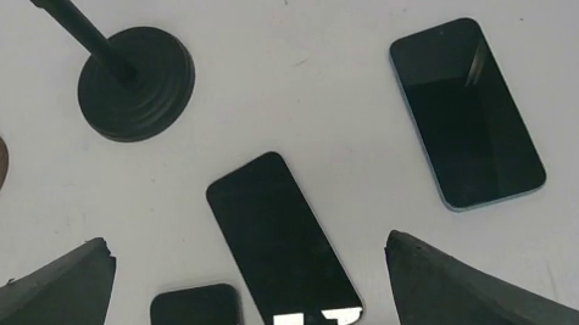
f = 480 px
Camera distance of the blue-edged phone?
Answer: 343 mm.
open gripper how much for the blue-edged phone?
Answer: 68 mm.
